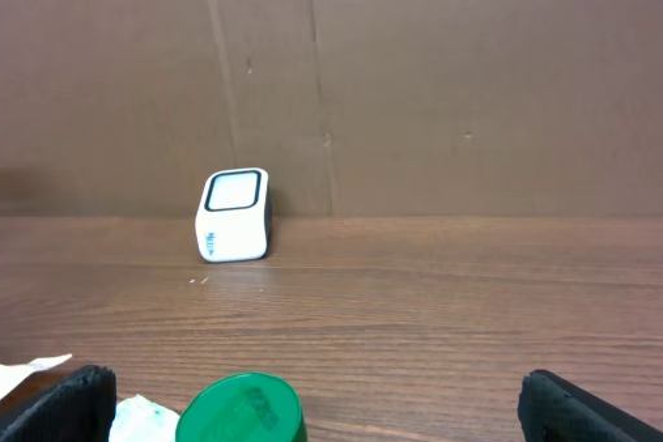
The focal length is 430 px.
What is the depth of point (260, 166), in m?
0.66
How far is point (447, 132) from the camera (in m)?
0.56
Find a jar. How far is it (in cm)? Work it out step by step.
Position in the image: (239, 433)
Opposite edges: (178, 421), (304, 421)
Apparent size = 304 - 178 = 126 px
Actual size ~ 6.6 cm
Distance from the camera = focal length * actual size / apparent size = 430 * 6.6 / 126 = 22.5 cm
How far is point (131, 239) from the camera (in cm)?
66.1
